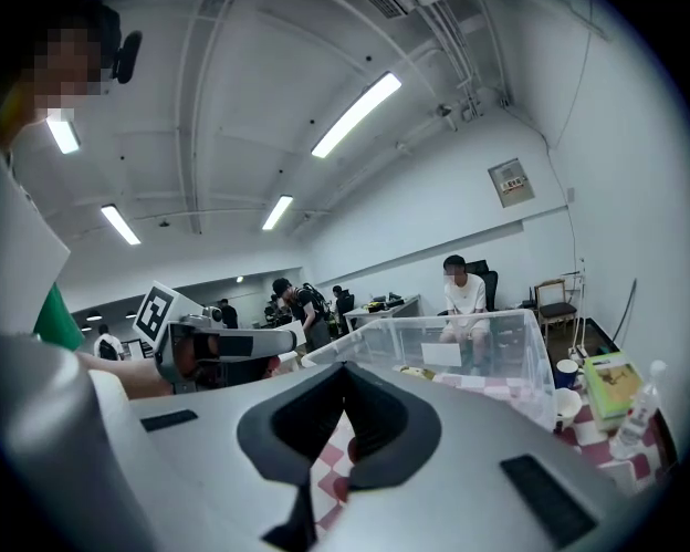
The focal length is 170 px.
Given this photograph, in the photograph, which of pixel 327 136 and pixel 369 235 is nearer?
pixel 327 136

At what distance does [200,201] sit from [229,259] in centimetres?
168.6

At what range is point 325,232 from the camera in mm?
4190

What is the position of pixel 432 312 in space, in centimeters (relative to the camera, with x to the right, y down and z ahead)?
(150.1, 61.6, 262.3)

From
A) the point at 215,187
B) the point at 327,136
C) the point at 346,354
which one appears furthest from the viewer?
the point at 215,187

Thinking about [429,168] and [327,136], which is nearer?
[327,136]

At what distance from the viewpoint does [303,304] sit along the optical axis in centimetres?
182.1

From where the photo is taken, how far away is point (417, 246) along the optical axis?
2.582m

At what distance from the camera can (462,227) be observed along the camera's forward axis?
2.016 m

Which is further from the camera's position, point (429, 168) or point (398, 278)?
point (398, 278)

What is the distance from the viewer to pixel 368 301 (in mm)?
3667

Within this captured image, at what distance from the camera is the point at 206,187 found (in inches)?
83.79

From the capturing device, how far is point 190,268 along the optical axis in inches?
122.44

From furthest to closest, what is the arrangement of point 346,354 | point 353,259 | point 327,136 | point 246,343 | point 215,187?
point 353,259 > point 215,187 > point 327,136 > point 346,354 > point 246,343

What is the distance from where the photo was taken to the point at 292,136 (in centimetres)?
192.0

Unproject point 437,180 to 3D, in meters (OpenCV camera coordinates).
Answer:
(1.360, -1.421, 2.120)

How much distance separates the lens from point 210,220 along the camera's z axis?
309.2 cm

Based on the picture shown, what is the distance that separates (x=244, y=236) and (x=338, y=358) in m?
4.525

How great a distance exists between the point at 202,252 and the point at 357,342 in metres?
4.442

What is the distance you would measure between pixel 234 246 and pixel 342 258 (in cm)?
277.9

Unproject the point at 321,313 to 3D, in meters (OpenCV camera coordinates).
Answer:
(-0.280, 0.441, 1.919)

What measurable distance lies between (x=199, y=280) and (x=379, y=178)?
4.490 meters

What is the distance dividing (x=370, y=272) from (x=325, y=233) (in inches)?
63.42
